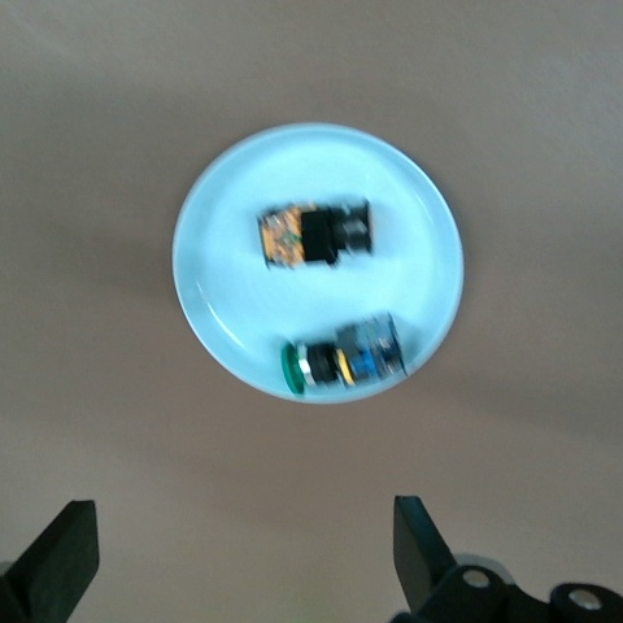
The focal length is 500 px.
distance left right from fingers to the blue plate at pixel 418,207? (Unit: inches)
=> Close to 3.8 inches right.
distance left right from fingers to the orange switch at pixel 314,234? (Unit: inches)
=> Close to 1.2 inches right.
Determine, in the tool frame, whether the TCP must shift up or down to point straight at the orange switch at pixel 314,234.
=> Move up.
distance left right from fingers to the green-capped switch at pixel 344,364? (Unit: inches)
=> Close to 2.0 inches right.
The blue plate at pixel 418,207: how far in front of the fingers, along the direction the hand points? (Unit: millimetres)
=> Around 159 millimetres to go.
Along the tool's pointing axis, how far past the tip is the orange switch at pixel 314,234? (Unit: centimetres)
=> 14.3 centimetres from the fingertips.
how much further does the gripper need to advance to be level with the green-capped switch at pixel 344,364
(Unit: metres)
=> Around 0.161 metres to go.
